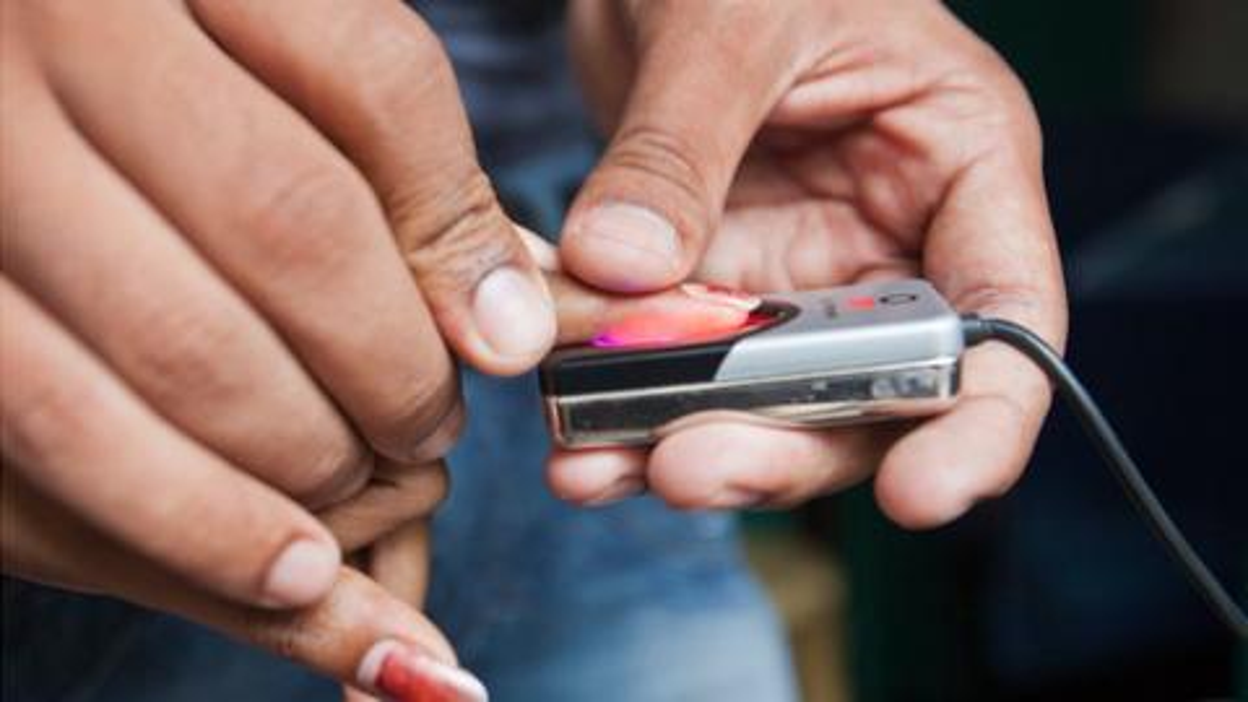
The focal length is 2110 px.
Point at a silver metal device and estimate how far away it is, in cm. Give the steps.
Location: (770, 370)
Edges: (547, 406), (958, 339)
Span in the image = sqrt((958 - 547)^2 + (406 - 339)^2) = 416 px
Real span: about 6.2 cm
Distance from the camera = focal length * real span / span in the image = 2110 * 6.2 / 416 = 31.4 cm
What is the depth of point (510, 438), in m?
0.42
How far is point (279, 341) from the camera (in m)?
0.28
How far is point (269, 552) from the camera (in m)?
0.28
